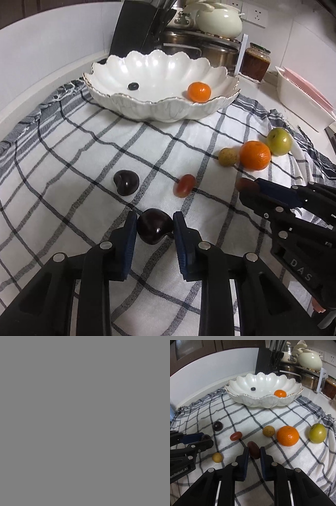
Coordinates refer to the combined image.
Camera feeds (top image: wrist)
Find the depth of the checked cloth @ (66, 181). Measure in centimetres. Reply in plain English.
In camera coordinates, the checked cloth @ (66, 181) has a depth of 17.2 centimetres.

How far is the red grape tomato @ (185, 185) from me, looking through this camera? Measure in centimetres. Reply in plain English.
From where the picture was taken, the red grape tomato @ (185, 185) is about 17.2 centimetres away.

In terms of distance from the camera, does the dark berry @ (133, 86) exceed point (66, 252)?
Yes

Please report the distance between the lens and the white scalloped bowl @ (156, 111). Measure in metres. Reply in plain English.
The camera is separated from the white scalloped bowl @ (156, 111) by 0.188 metres.

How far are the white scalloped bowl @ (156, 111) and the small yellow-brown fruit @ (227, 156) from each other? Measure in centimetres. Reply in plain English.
The white scalloped bowl @ (156, 111) and the small yellow-brown fruit @ (227, 156) sit about 10.7 centimetres from each other.

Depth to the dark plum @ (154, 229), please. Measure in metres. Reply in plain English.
The z-distance from the camera to the dark plum @ (154, 229) is 0.108 metres.

